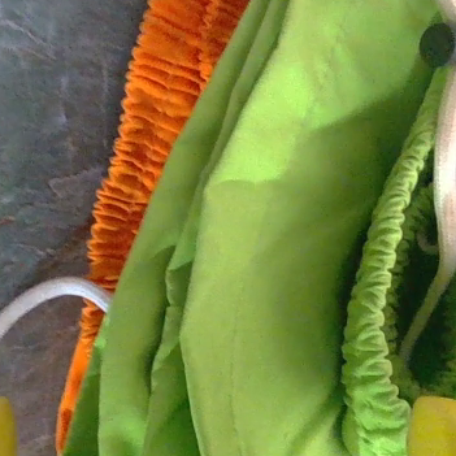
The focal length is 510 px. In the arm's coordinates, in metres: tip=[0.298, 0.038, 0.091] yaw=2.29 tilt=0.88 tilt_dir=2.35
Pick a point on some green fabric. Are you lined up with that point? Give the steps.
Green fabric: pixel (285, 248)
Spot straight below the gripper: (202, 414)
Offset right in the picture ≈ 0.038 m
Offset up in the picture ≈ 0.019 m
Picture right, in the arm's axes = (cos(yaw), sin(yaw)) = (cos(2.29), sin(2.29)) = (-0.659, 0.752)
Picture up, in the arm's axes = (-sin(yaw), cos(yaw)) = (-0.752, -0.659)
Move = offset right × picture right + offset up × picture up = 0.038 × (-0.659, 0.752) + 0.019 × (-0.752, -0.659) = (-0.039, 0.016) m
Target = tip + move = (0.298, 0.038) + (-0.039, 0.016) = (0.259, 0.054) m
Length of the move = √((-0.039)² + 0.016²) = 0.042 m
Lined up (within 0.02 m)? 0.042 ≥ 0.02, so no
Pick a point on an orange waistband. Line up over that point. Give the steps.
Orange waistband: pixel (161, 79)
Spot straight below the gripper: (202, 414)
Offset right in the picture ≈ 0.058 m (measured in the arm's xy plane; from this camera angle, the point appears left of the landing spot)
Offset up in the picture ≈ 0.051 m
Picture right, in the arm's axes = (cos(yaw), sin(yaw)) = (cos(2.29), sin(2.29)) = (-0.659, 0.752)
Picture up, in the arm's axes = (-sin(yaw), cos(yaw)) = (-0.752, -0.659)
Move = offset right × picture right + offset up × picture up = 0.058 × (-0.659, 0.752) + 0.051 × (-0.752, -0.659) = (-0.077, 0.010) m
Target = tip + move = (0.298, 0.038) + (-0.077, 0.010) = (0.221, 0.048) m
Length of the move = √((-0.077)² + 0.010²) = 0.078 m
Already lined up (within 0.02 m)? 0.078 ≥ 0.02, so no
